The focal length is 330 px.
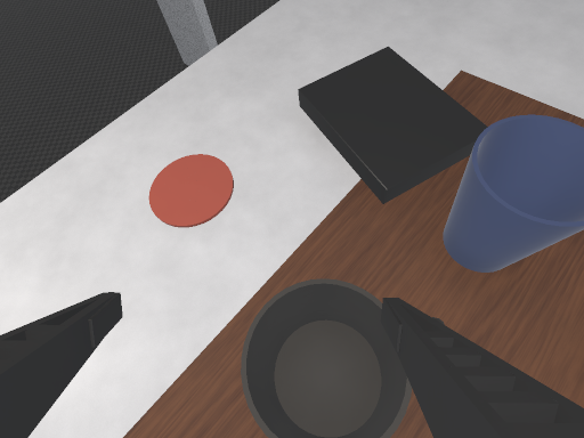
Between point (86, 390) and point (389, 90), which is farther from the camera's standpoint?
point (389, 90)

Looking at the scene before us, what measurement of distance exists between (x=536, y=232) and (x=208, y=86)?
410mm

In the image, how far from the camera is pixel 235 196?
1.192ft

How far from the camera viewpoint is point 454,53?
1.431ft

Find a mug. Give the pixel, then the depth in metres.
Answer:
(323, 365), 0.269 metres

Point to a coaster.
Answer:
(191, 191)

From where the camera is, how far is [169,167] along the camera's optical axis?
388mm

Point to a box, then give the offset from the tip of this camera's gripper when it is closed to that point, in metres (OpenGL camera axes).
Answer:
(390, 122), offset (0.118, 0.132, -0.236)

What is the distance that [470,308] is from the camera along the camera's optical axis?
0.28 metres

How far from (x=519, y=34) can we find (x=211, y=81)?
16.27 inches

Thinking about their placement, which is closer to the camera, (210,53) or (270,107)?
(270,107)

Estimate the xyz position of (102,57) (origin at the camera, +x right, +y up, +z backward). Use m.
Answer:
(-0.939, 0.798, -1.656)

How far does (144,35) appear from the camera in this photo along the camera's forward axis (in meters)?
1.71

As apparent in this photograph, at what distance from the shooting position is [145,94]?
148.8 cm

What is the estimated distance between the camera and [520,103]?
38.3 centimetres

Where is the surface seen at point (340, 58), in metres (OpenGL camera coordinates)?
(0.066, 0.217, -0.454)

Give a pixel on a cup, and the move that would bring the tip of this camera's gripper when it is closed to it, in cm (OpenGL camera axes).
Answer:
(527, 181), offset (20.2, 6.0, -15.2)

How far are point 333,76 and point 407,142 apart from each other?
0.415 ft

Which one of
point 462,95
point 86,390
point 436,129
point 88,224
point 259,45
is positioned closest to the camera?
point 86,390

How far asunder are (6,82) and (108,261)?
1.91 meters

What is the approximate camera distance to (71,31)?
1801 millimetres
